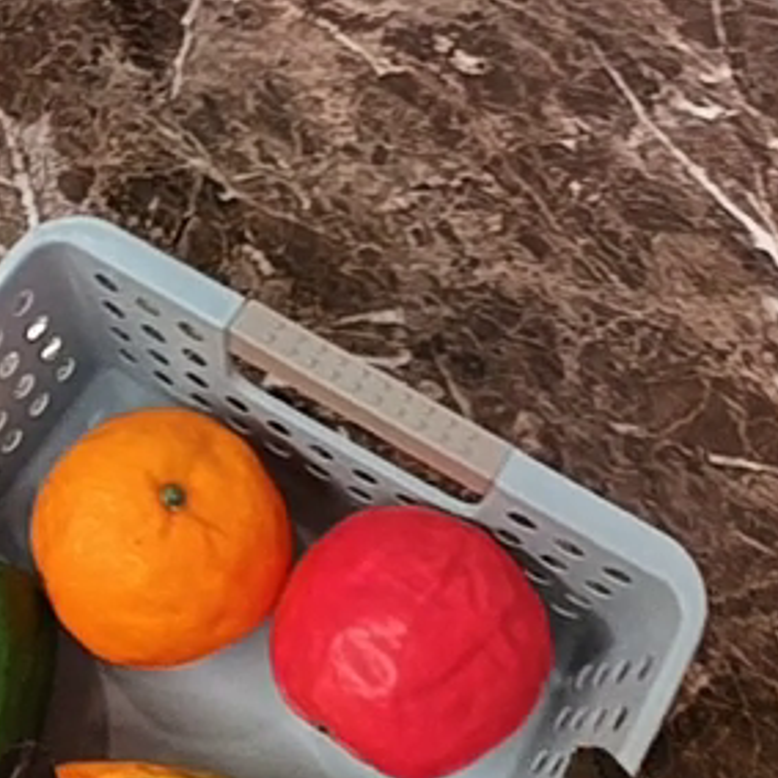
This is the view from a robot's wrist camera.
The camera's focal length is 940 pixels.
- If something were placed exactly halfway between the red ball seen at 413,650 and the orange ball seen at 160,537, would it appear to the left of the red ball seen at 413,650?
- yes
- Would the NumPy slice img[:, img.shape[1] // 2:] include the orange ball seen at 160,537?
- no
